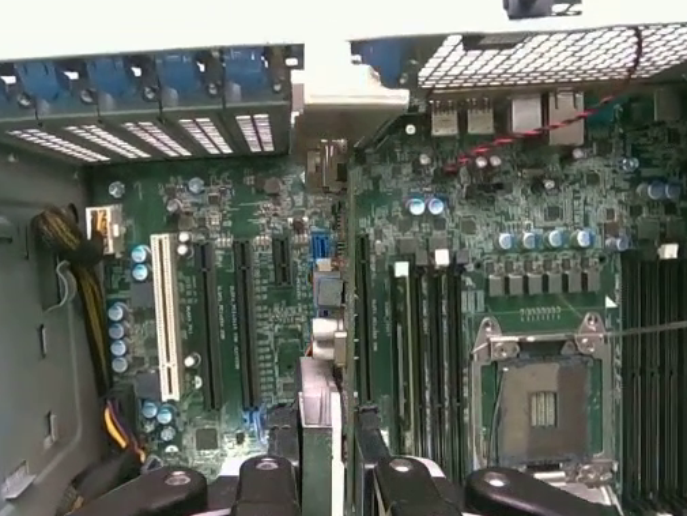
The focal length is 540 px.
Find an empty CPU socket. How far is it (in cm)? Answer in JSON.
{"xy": [539, 406], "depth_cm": 28.7}
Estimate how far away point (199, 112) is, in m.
0.178
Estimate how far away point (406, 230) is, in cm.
28.2
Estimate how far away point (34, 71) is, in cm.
15.7
